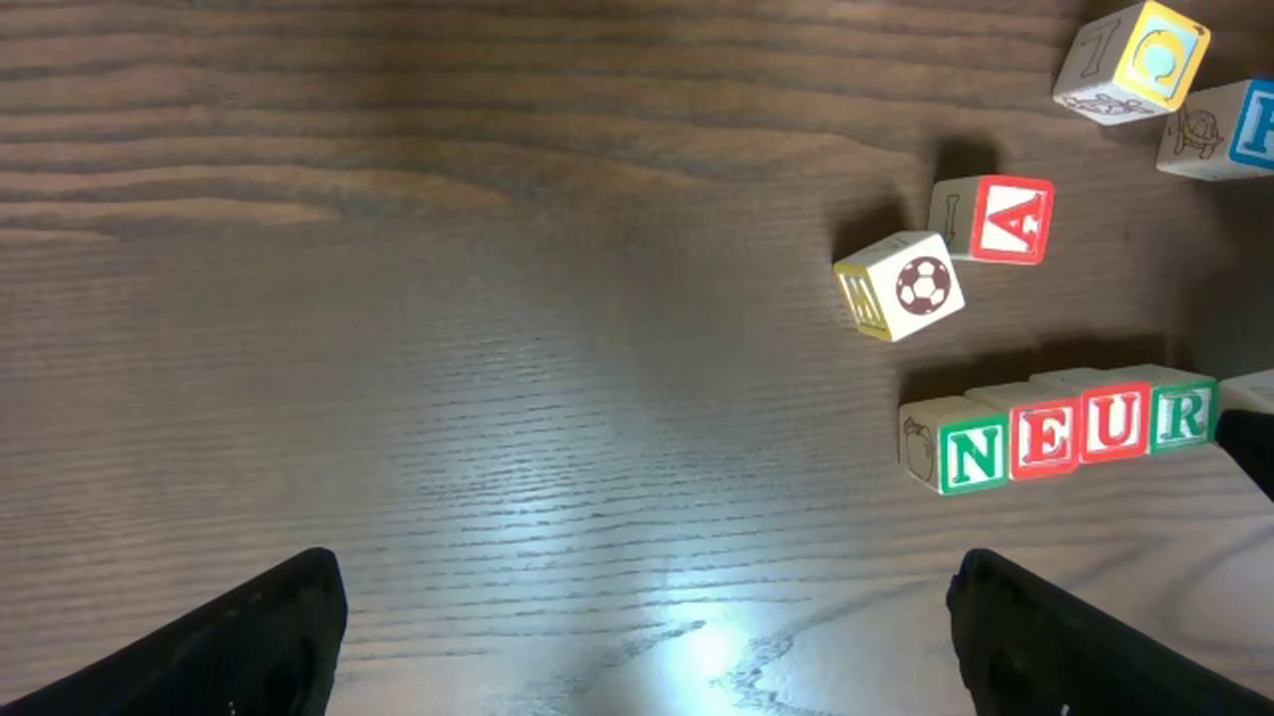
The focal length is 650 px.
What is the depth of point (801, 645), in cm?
28.8
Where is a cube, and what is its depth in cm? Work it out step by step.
Position in the image: (1135, 58)
Edges: (1078, 38), (1187, 92)
Apparent size = √((1187 - 1078)² + (92 - 38)²) = 122 px
True size ≈ 4.2 cm
Distance = focal length · true size / apparent size = 650 · 4.2 / 122 = 22.4 cm
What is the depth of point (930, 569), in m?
0.289
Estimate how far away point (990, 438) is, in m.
0.247
